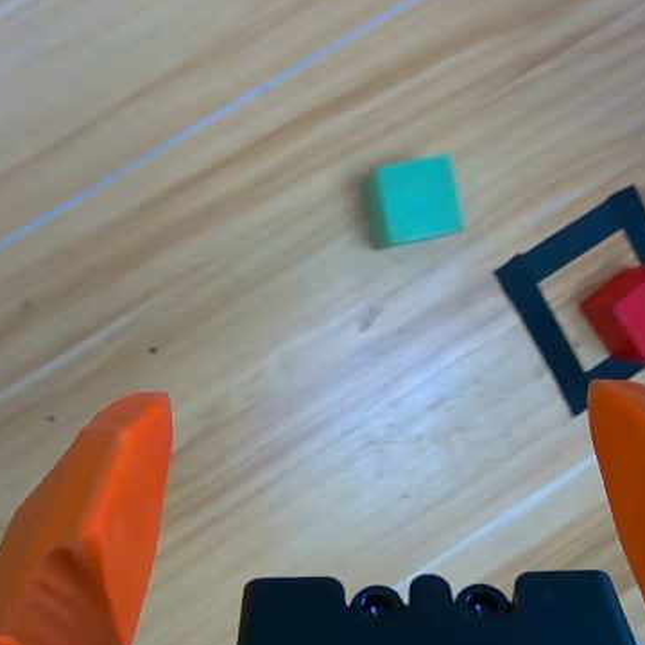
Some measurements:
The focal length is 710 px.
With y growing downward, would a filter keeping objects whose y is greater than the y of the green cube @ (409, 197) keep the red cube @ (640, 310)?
yes

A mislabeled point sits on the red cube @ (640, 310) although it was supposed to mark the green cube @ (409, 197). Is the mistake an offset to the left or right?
right

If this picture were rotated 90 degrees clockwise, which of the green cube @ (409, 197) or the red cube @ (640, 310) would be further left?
the red cube

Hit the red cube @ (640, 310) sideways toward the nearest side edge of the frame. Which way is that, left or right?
right

